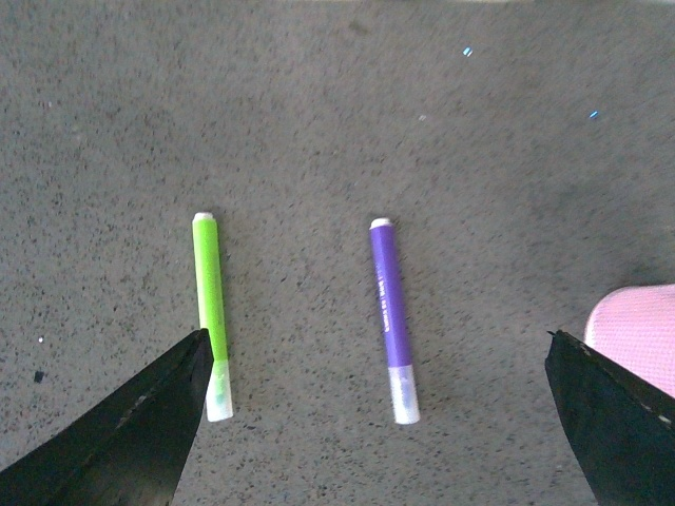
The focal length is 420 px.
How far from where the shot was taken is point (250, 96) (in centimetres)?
30.5

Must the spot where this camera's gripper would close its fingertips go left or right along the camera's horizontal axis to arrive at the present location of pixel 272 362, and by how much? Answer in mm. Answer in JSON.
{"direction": "left", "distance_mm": 50}

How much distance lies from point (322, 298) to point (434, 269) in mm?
79

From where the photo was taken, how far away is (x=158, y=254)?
0.915 feet

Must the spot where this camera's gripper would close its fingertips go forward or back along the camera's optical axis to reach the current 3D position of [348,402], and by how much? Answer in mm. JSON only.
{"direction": "forward", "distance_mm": 166}

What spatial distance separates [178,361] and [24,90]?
0.321 m

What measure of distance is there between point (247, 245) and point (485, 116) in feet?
0.650

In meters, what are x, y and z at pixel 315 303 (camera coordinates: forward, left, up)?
(0.279, 0.014, -0.029)

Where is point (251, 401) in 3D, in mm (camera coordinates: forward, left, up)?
(264, 54, -89)

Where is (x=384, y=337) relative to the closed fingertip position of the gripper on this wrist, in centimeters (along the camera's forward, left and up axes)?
(17.1, -2.1, -3.0)

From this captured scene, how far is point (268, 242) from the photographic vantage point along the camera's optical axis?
28.5 centimetres

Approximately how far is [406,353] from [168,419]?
0.202 meters

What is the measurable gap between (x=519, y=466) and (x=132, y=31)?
1.337 feet

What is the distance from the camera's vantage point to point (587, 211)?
30.1cm

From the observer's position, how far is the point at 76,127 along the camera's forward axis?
0.295 m

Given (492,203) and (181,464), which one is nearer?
(181,464)

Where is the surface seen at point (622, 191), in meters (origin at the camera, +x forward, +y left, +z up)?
(0.305, -0.209, 0.050)

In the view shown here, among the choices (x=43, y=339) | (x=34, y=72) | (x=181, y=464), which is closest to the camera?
(x=181, y=464)

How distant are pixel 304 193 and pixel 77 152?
161 mm

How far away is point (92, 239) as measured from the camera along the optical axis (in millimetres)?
279

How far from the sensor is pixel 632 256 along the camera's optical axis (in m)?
0.296

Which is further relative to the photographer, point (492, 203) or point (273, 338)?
point (492, 203)

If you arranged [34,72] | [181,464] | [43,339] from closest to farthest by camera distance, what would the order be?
[181,464] → [43,339] → [34,72]

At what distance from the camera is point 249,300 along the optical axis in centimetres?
27.7

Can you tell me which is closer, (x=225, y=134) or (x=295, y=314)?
(x=295, y=314)

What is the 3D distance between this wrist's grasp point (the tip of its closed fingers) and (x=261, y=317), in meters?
0.184

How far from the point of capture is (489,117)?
0.311 meters
